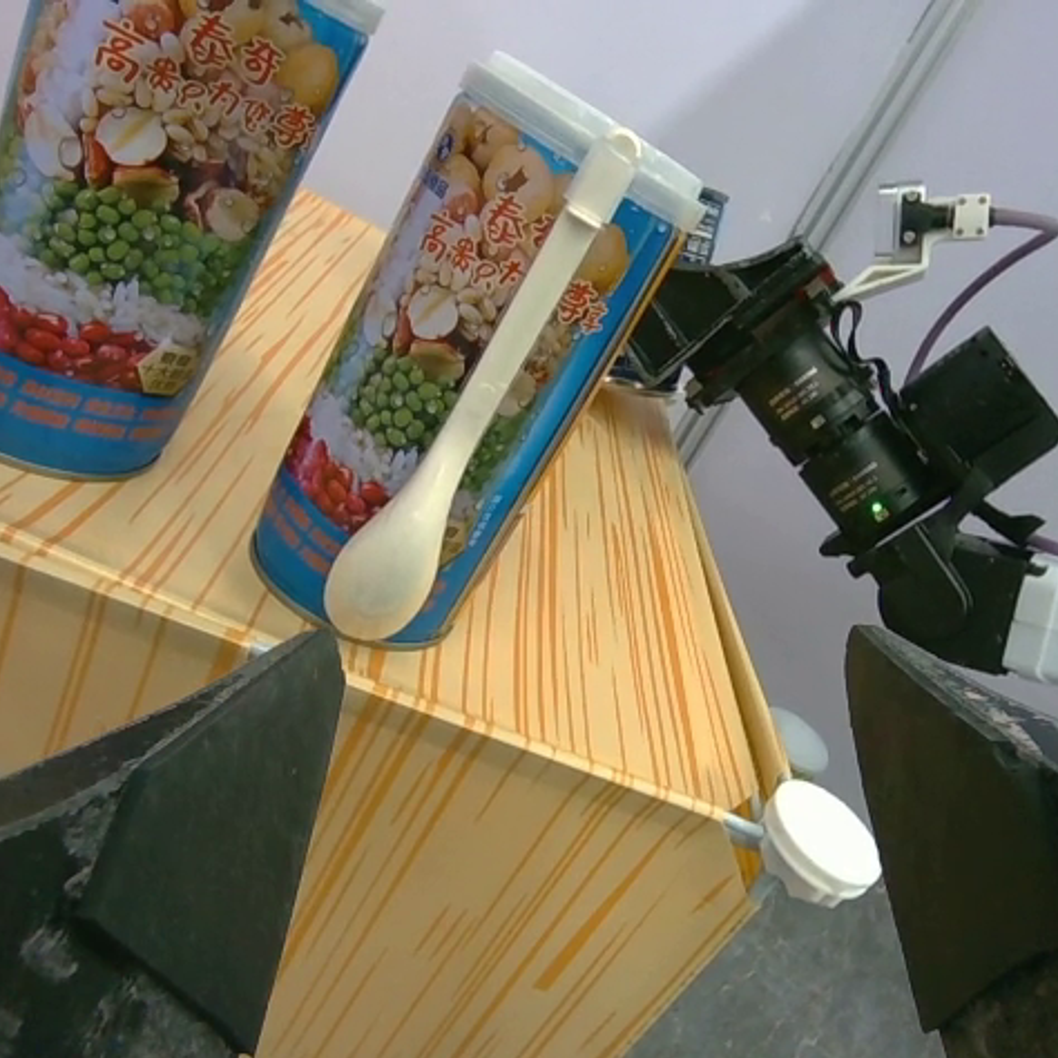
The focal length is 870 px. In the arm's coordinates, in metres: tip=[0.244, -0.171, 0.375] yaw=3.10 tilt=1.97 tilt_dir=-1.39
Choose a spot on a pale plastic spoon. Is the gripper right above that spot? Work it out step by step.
Pale plastic spoon: pixel (382, 570)
Where the gripper would land: (421, 931)
Gap right in the picture: about -0.038 m
Gap up in the picture: about 0.060 m
Picture right, in the arm's axes = (cos(yaw), sin(yaw)) = (cos(3.10), sin(3.10)) = (-0.999, 0.042)
Picture up, in the arm's axes = (-sin(yaw), cos(yaw)) = (-0.042, -0.999)
Move = gap right * picture right + gap up * picture up = -0.038 * (-0.999, 0.042) + 0.060 * (-0.042, -0.999) = (0.035, -0.062) m
Target = tip + move = (0.244, -0.171) + (0.035, -0.062) = (0.279, -0.233) m
Length of the move = sqrt(0.035^2 + (-0.062)^2) = 0.071 m
Lined up (within 0.02 m)? 0.071 >= 0.02, so no
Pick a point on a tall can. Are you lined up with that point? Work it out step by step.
Tall can: pixel (166, 121)
Where the gripper would land: (421, 931)
Gap right in the picture: about -0.120 m
Gap up in the picture: about 0.079 m
Picture right, in the arm's axes = (cos(yaw), sin(yaw)) = (cos(3.10), sin(3.10)) = (-0.999, 0.042)
Picture up, in the arm's axes = (-sin(yaw), cos(yaw)) = (-0.042, -0.999)
Move = gap right * picture right + gap up * picture up = -0.120 * (-0.999, 0.042) + 0.079 * (-0.042, -0.999) = (0.117, -0.084) m
Target = tip + move = (0.244, -0.171) + (0.117, -0.084) = (0.361, -0.255) m
Length of the move = sqrt(0.117^2 + (-0.084)^2) = 0.144 m
Lined up (within 0.02 m)? 0.144 >= 0.02, so no
